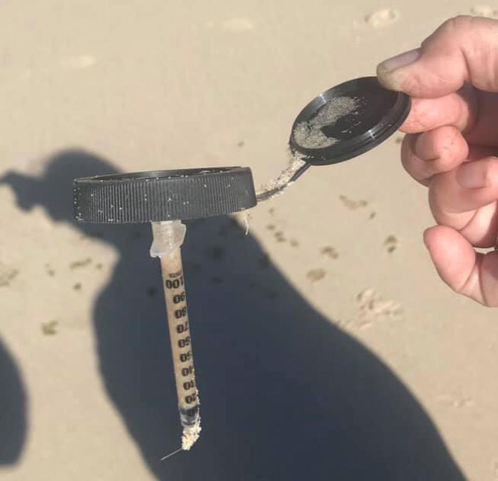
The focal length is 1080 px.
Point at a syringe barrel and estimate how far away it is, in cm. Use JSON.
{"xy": [177, 316], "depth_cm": 41.9}
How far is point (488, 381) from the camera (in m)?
0.594
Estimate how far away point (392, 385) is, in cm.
59.5
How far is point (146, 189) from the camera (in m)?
0.389
